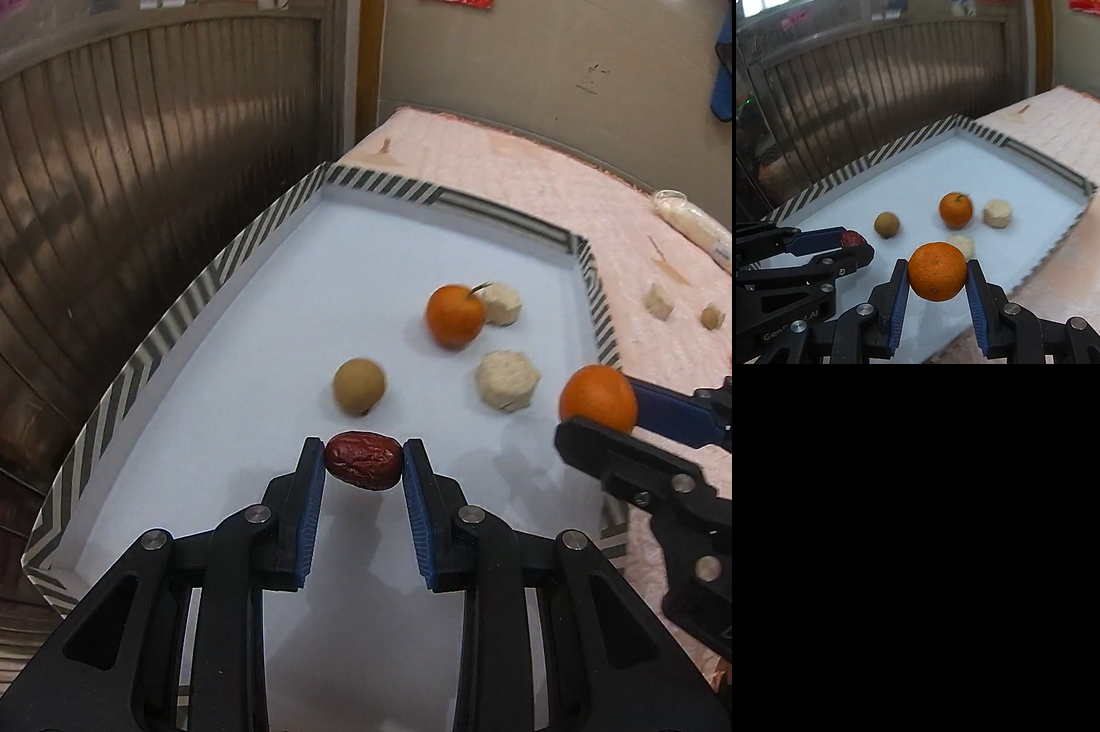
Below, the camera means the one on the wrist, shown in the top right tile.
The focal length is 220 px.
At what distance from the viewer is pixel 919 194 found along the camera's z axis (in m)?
0.25

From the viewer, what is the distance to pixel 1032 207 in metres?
0.21

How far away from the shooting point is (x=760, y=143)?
1.005 feet

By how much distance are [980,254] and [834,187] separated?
0.615 ft

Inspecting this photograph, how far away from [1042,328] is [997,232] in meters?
0.14

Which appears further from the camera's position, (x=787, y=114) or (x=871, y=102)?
(x=871, y=102)

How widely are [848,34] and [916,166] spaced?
26.7 cm

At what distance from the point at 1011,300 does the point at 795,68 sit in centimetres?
42.2

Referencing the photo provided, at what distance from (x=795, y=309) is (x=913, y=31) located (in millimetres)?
476

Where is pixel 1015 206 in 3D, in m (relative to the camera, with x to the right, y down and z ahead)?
(0.100, 0.024, 0.214)

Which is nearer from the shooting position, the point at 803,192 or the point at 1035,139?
the point at 803,192

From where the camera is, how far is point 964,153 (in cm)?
30.0

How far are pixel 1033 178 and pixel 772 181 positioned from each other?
0.41 m

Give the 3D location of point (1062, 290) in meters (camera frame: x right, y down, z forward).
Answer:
(0.117, 0.085, 0.137)

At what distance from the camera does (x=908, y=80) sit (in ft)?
1.42

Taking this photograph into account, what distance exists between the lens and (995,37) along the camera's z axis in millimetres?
497

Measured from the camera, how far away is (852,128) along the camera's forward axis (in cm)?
41.1

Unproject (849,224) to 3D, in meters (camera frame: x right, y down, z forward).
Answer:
(-0.076, 0.046, 0.236)

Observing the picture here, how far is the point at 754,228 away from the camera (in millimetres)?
140

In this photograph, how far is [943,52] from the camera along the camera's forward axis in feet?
1.45

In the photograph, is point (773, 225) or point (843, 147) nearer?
point (773, 225)

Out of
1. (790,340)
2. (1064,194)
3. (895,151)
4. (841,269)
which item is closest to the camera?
(790,340)

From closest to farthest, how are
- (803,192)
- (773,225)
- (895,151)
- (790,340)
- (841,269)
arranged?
(790,340)
(841,269)
(773,225)
(803,192)
(895,151)
